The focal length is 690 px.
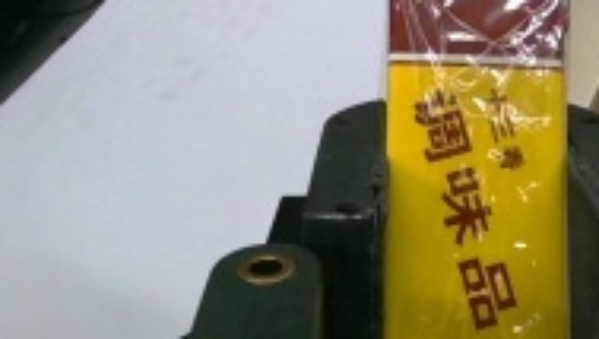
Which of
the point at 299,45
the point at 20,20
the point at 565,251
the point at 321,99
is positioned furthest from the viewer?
the point at 20,20

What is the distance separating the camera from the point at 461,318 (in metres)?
0.090

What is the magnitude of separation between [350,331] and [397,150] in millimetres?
25

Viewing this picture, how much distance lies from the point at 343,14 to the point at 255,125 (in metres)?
0.102

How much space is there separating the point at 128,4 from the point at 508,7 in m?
0.483

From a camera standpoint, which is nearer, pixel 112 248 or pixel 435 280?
pixel 435 280

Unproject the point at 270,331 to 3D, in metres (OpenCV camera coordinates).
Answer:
(-0.002, 0.014, 0.063)

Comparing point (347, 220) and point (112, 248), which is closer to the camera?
point (347, 220)

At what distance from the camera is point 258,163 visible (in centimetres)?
39.9

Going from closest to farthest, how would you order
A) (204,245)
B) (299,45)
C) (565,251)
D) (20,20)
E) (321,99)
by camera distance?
(565,251), (204,245), (321,99), (299,45), (20,20)

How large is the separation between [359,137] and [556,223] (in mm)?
29

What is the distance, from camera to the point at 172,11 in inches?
20.22

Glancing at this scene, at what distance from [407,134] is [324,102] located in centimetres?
32.2

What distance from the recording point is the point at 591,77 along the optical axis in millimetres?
323

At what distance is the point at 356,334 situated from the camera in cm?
7.8

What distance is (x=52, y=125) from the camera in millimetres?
475

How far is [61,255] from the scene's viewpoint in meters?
0.402

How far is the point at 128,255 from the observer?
38.8cm

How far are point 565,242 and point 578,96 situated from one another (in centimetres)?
27.4

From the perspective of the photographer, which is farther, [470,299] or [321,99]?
[321,99]

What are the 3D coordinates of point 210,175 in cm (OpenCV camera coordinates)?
(-4.8, 0.3, 40.5)

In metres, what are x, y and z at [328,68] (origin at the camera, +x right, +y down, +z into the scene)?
(0.019, -0.063, 0.428)

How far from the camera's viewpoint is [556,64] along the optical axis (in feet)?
0.291
